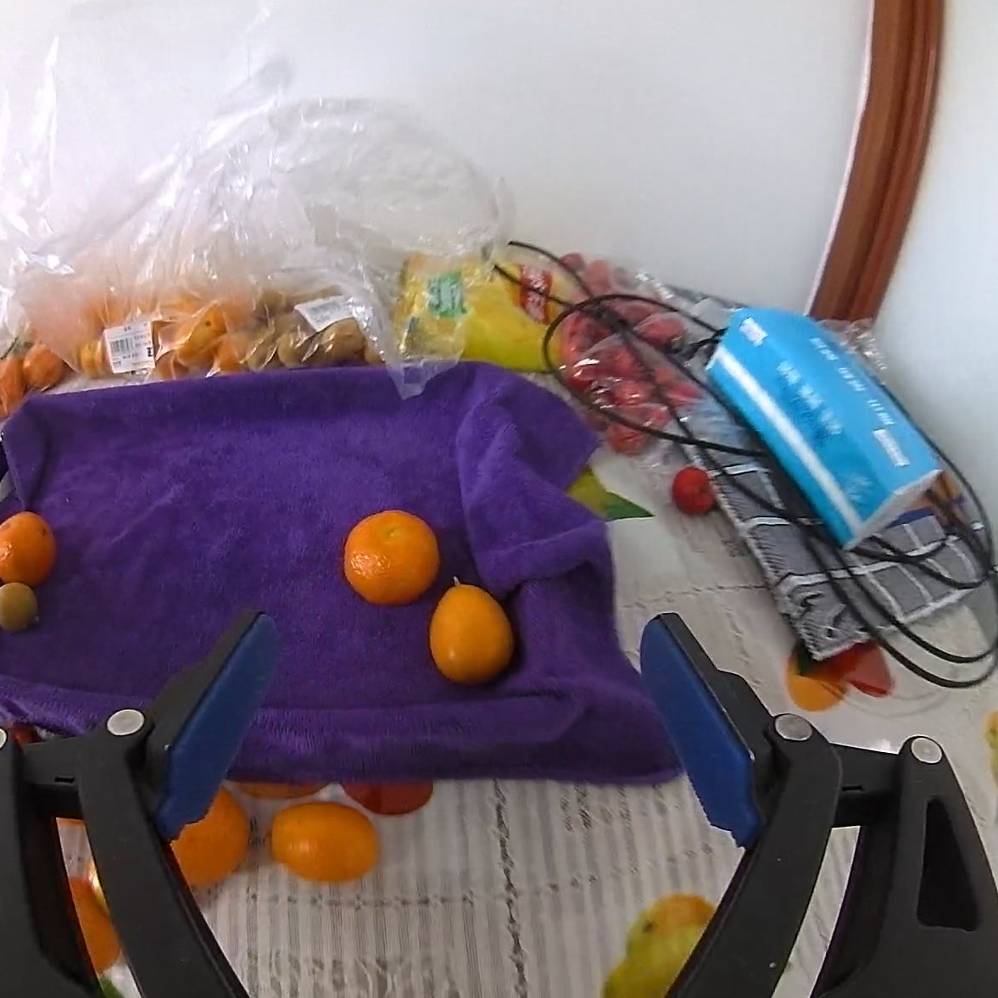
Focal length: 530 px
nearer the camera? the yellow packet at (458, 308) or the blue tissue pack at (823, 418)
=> the blue tissue pack
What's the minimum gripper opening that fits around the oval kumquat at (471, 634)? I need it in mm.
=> 32 millimeters
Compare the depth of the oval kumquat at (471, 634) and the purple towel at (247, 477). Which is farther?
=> the purple towel
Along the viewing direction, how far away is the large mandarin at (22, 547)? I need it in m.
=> 0.196 meters
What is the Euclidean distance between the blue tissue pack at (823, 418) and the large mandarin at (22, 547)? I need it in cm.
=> 43.3 centimeters
